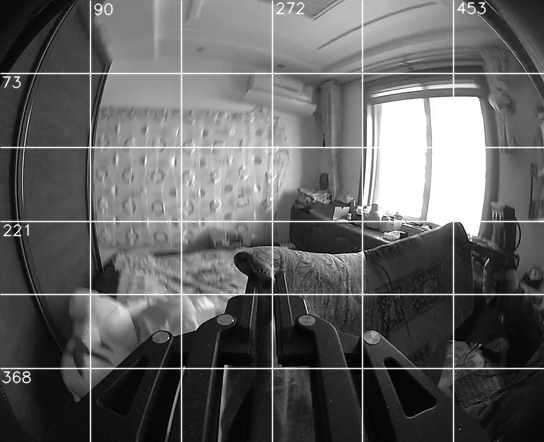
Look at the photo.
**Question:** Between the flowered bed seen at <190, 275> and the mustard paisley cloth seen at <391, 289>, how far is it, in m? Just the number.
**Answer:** 1.26

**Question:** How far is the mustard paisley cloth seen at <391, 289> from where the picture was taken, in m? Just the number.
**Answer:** 0.17

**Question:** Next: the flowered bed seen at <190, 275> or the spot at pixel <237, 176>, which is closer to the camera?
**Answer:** flowered bed seen at <190, 275>

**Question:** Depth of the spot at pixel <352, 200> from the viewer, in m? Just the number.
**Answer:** 2.19

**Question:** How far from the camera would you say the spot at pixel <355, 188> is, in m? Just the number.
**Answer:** 2.22

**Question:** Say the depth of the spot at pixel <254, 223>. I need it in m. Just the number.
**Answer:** 2.46

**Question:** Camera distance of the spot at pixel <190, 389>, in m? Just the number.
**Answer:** 0.04

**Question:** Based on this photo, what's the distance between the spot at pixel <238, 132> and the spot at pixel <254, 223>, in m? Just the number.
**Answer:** 1.06

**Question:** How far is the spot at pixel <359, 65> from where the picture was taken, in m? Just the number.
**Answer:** 1.59

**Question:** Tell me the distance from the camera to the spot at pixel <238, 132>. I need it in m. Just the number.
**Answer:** 2.12

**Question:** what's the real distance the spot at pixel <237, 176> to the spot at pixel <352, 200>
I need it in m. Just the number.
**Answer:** 1.29

